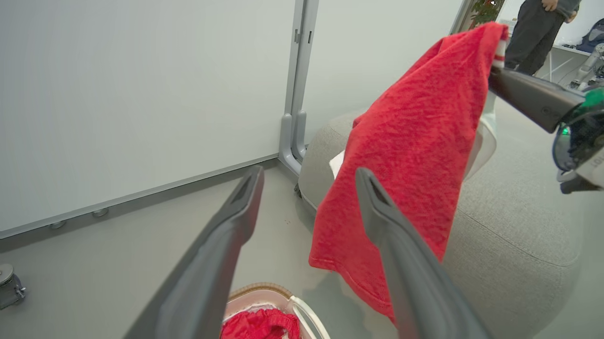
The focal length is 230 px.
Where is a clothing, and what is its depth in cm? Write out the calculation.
Location: (412, 137)
Edge pixels: (348, 141), (463, 177)
Size in pixels = sqrt((463 - 348)^2 + (177 - 141)^2) = 121 px
Actual size ≈ 9.8 cm
Distance = focal length * actual size / size in pixels = 230 * 9.8 / 121 = 18.6 cm
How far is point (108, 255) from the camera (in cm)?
54.0
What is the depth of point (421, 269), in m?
0.063
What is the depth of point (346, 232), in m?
0.247
